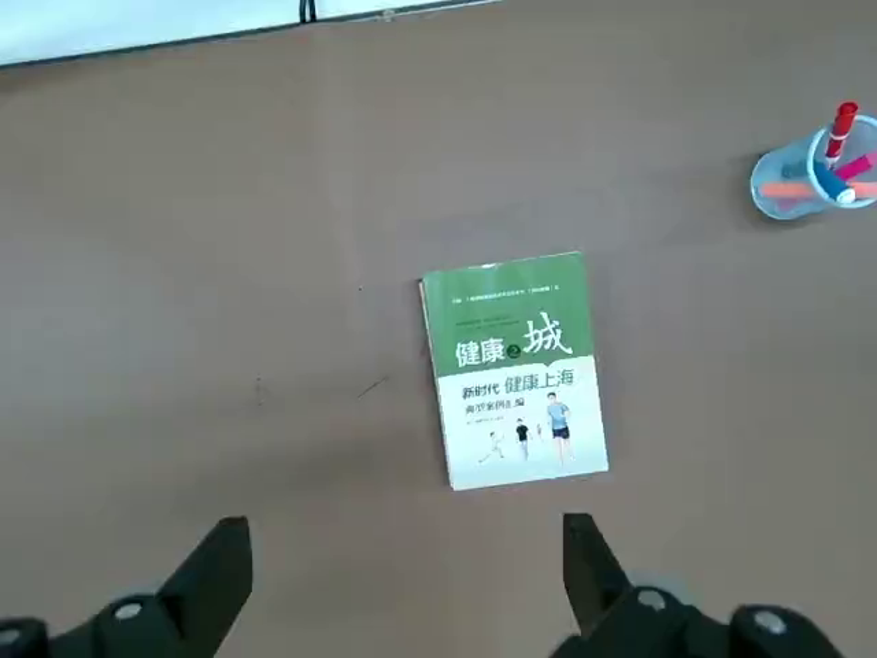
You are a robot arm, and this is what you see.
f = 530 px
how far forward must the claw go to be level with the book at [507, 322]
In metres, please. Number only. 0.42
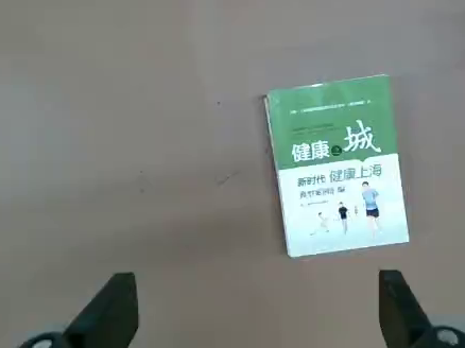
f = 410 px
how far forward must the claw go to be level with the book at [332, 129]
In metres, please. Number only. 0.43
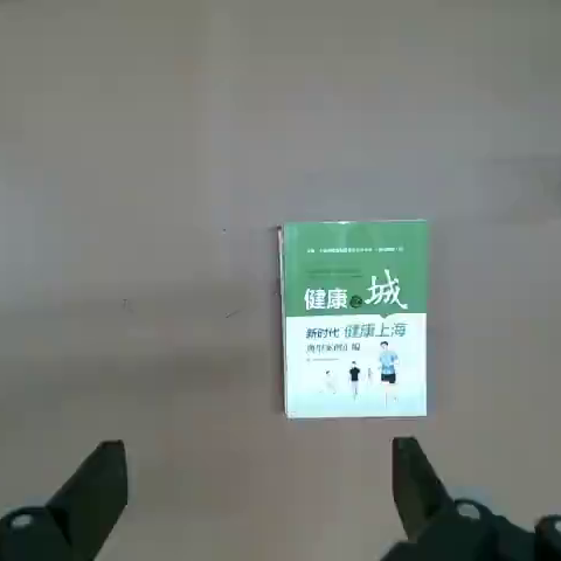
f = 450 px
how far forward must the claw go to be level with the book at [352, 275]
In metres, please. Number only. 0.40
